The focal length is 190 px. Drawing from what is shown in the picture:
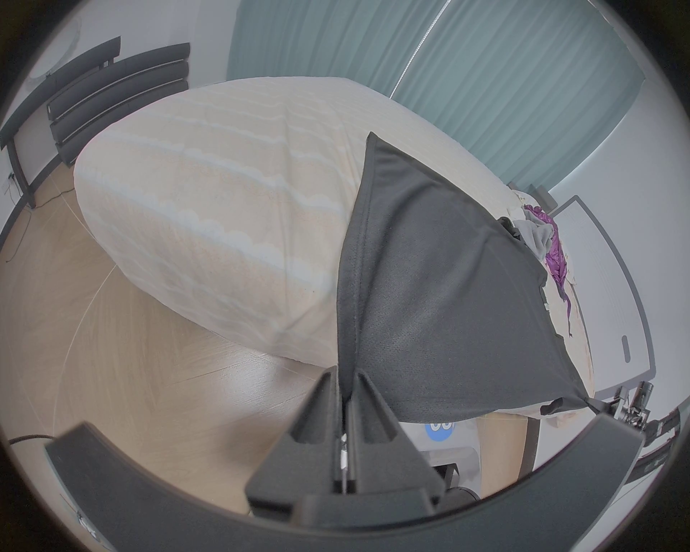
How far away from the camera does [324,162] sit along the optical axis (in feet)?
0.733

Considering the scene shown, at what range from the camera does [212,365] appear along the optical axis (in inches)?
15.56

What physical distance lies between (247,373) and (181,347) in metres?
0.196

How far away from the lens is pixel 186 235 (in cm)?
13.3

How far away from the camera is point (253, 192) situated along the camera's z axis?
160mm

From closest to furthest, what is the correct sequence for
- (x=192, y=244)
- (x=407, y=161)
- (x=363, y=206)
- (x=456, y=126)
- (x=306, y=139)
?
(x=192, y=244) < (x=363, y=206) < (x=306, y=139) < (x=407, y=161) < (x=456, y=126)

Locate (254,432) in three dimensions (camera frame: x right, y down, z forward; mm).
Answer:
(-229, 399, 358)

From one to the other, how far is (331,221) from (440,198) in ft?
0.635

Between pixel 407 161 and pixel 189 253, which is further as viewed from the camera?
pixel 407 161

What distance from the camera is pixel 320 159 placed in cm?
22.3

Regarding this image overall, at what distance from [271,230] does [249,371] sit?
44.3 centimetres

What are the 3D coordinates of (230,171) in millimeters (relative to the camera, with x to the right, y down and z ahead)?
(-120, -110, 161)

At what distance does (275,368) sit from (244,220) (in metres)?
0.441

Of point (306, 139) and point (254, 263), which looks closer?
point (254, 263)

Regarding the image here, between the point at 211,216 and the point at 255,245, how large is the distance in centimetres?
5.1

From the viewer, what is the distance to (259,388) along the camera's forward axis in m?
0.418

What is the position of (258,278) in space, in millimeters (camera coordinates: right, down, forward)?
(-72, 2, 147)

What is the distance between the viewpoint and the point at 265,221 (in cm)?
15.3

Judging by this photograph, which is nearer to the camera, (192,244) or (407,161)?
(192,244)

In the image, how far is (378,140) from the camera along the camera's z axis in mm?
292

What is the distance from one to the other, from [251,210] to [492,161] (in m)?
1.971

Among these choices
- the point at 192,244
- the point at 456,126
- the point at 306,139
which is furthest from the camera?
the point at 456,126

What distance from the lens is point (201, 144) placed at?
0.163 meters
